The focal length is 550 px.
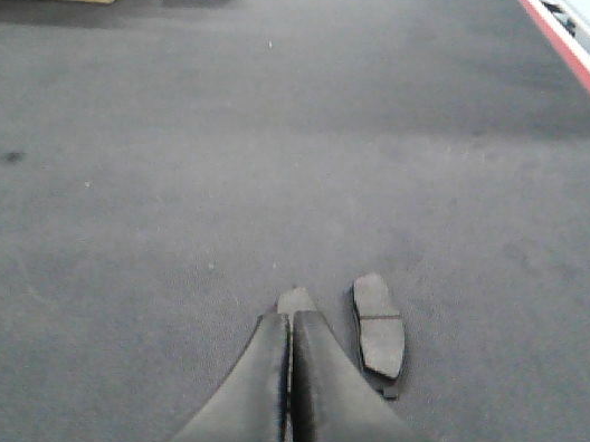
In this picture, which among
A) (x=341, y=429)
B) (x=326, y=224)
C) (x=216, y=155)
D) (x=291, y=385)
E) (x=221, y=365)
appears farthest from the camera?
(x=216, y=155)

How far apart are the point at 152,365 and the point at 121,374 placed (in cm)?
2.2

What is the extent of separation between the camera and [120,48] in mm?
831

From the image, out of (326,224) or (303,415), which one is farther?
(326,224)

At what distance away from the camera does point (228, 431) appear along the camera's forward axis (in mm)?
78

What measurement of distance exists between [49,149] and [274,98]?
280 mm

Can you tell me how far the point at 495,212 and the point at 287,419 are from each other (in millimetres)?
501

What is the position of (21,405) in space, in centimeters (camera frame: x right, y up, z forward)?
(-18.3, -12.4, 37.4)

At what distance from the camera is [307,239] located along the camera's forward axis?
1.680 ft

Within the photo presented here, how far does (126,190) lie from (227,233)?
0.410ft

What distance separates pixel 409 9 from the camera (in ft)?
3.29

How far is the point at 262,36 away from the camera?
0.89m

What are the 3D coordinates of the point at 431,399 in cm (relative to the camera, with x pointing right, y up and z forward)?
(9.5, -12.4, 39.0)

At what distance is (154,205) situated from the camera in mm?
542

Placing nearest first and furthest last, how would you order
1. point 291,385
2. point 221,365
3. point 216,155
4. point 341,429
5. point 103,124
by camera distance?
point 341,429 < point 291,385 < point 221,365 < point 216,155 < point 103,124

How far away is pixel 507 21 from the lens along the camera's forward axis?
0.96 m

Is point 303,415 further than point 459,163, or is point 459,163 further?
point 459,163

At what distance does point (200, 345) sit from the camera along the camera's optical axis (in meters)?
0.42

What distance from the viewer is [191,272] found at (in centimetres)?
47.3

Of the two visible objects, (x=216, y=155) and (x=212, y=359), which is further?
(x=216, y=155)

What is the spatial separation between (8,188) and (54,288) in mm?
161

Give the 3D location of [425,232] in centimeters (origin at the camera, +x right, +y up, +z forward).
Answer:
(12.3, -1.1, 52.5)

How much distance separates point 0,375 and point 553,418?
1.254 ft
